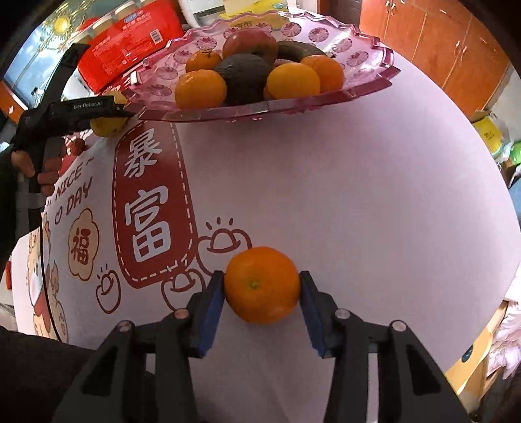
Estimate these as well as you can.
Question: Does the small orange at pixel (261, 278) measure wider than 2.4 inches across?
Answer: nope

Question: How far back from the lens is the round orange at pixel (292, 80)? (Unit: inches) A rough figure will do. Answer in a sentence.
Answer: I'd estimate 4 inches.

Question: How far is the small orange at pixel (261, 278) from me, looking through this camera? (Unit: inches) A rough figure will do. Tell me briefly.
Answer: About 4 inches.

